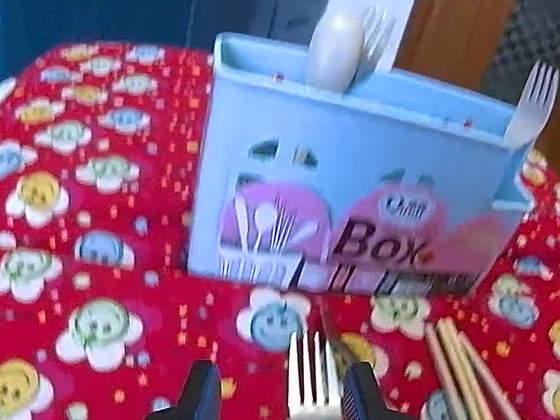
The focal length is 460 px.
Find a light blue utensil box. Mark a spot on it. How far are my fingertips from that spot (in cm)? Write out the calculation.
Where the fingertips would meet: pixel (285, 375), depth ≈ 13.1 cm
Light blue utensil box: pixel (390, 186), depth ≈ 21.2 cm
Ahead = object depth − fingertip depth = 21.2 − 13.1 = 8.1 cm
Right of the fingertips ≈ 4.9 cm
Down from the fingertips ≈ -6.7 cm
Total distance = √(ahead² + right² + down²) = √(8.1² + 4.9² + (-6.7)²) = 11.6 cm
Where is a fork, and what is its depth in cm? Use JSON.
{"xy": [539, 95], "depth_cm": 24.0}
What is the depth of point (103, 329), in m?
0.204
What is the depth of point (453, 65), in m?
1.352
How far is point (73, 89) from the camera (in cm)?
35.5
